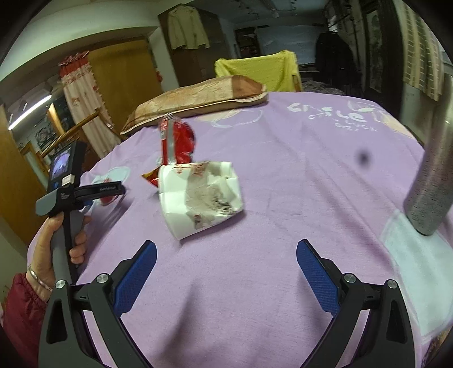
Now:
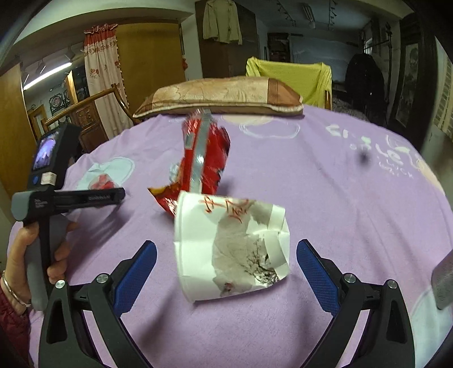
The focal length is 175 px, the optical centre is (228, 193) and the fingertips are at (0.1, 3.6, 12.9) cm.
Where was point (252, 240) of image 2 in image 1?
[211, 187]
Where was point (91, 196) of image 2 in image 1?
[102, 188]
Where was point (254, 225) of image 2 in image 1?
[212, 178]
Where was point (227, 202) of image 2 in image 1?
[191, 165]
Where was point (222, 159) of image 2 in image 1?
[190, 145]
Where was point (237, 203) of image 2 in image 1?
[197, 164]
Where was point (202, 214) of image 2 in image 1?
[175, 175]
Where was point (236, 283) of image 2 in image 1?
[203, 215]
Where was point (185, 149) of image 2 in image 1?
[162, 141]
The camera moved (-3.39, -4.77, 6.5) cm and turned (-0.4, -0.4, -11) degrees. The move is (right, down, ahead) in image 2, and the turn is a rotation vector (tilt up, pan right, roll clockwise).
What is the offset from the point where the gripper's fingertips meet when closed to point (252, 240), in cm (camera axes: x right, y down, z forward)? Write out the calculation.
Same point in image 1: (211, 187)
Lens distortion: small
Corrected for the turn = (211, 187) rotated by (0.4, 0.4, 11) degrees = (214, 183)
Parallax in y = 183 - 240 = -57 px
Pixels from centre = 183 - 193 = -10 px
Depth = (focal length * move down - pixels from centre * move ahead) / parallax = (175 * (-4.77) - (-10) * 6.5) / (-57) = (-834.75 - (-65)) / (-57) = -769.75 / (-57) = 13.5 cm
Right of the camera ~ 2.0 cm
Down from the camera ~ 3.8 cm
From the fingertips = (right, down, depth) - fingertips = (2.0, 3.8, 13.5) - (0.1, 3.6, 12.9) = (1.9, 0.2, 0.6) cm
Between the fingers? maybe
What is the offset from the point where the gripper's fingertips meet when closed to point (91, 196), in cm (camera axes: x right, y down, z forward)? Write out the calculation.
Same point in image 1: (102, 188)
Lens distortion: too large to triangulate
Estimated depth ~ 15.3 cm
Right of the camera ~ -15.4 cm
Down from the camera ~ 0.4 cm
From the fingertips = (right, down, depth) - fingertips = (-15.4, 0.4, 15.3) - (0.1, 3.6, 12.9) = (-15.5, -3.2, 2.4) cm
Between the fingers? no
